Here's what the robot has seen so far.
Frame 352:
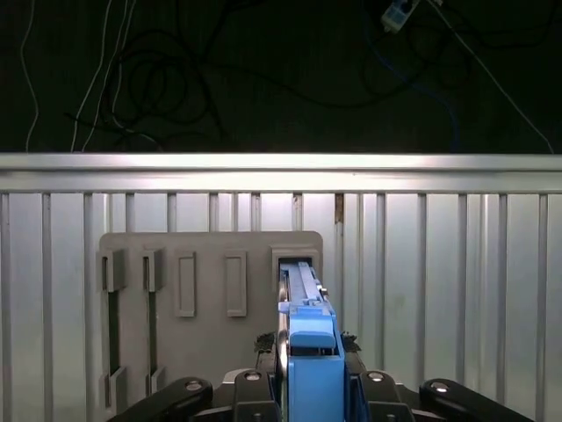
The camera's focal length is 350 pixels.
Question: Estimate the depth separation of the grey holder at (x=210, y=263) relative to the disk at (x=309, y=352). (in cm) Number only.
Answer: 18.5

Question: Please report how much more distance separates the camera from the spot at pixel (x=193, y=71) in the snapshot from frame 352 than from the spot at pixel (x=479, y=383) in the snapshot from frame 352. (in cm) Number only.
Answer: 81.0

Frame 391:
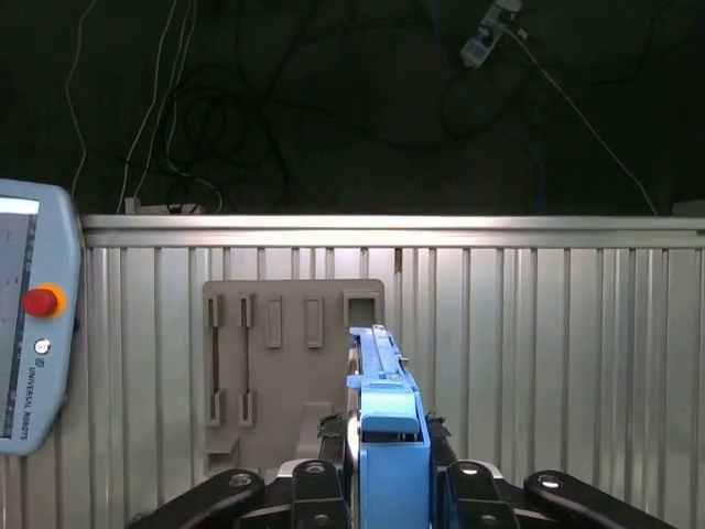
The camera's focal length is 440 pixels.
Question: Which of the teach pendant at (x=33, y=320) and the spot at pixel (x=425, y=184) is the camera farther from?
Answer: spot at pixel (x=425, y=184)

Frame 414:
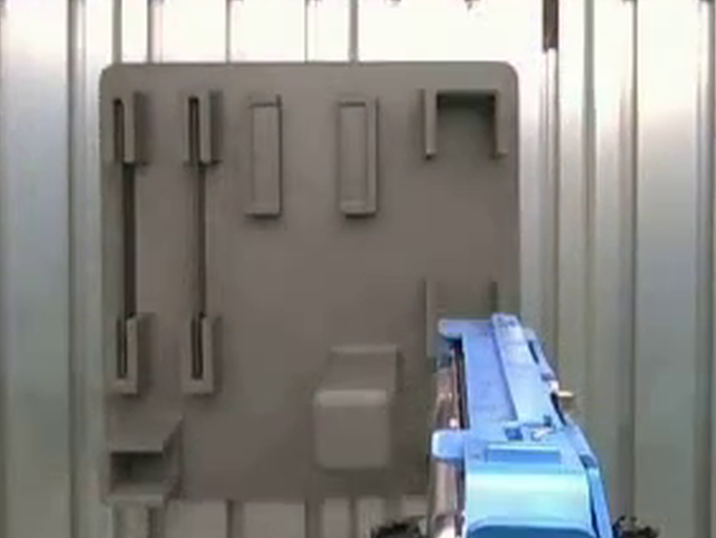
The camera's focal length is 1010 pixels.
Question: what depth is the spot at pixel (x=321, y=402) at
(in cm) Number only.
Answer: 37.1

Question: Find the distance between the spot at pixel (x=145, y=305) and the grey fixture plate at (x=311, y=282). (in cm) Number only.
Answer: 8.2

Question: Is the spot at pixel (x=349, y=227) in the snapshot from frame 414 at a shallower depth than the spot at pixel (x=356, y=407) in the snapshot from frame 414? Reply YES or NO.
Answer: NO

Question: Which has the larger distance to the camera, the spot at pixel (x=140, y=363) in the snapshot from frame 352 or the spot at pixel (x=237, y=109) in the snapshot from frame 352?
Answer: spot at pixel (x=237, y=109) in the snapshot from frame 352

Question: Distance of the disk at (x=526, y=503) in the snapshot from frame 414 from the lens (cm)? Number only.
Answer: 13.7

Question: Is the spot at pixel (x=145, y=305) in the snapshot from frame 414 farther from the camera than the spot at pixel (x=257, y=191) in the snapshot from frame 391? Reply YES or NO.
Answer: NO

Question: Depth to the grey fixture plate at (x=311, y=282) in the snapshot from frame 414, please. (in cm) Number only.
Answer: 50.4

